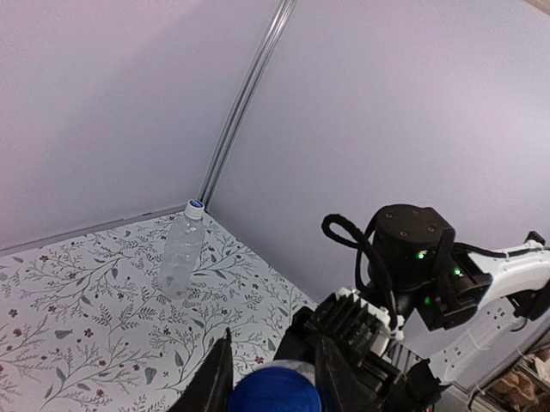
Prompt: Between the spot at x=220, y=322 and the spot at x=454, y=91, what's the distance?
A: 395.1 cm B: 70.7 cm C: 125.5 cm D: 222.7 cm
Response: B

Prompt: Using depth, how far is the spot at x=303, y=26 from the spot at x=124, y=299?
A: 128.1 cm B: 78.1 cm
Response: B

Prompt: For this image, is the camera closer to the spot at x=124, y=299 or not, when compared with the spot at x=303, y=26?
A: Yes B: No
Response: A

